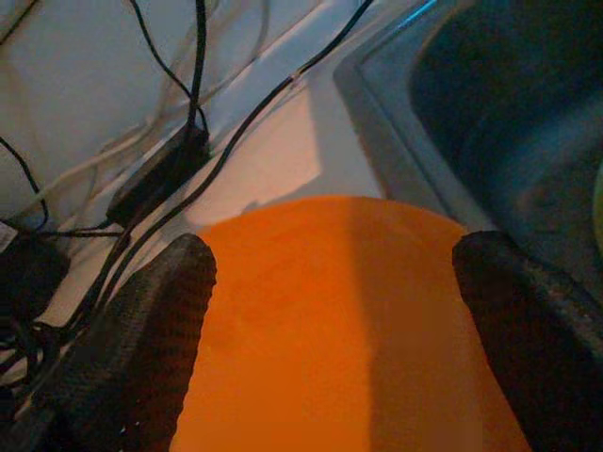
For this photo, is the orange plate at (x=348, y=319) or point (x=404, y=137) closer to the camera?
The orange plate at (x=348, y=319).
What distance is point (x=231, y=140) from the camera at, in centimeters? Round it.
Around 36cm.
Range to point (x=210, y=149), in centimeters? Round it.
Around 41cm.
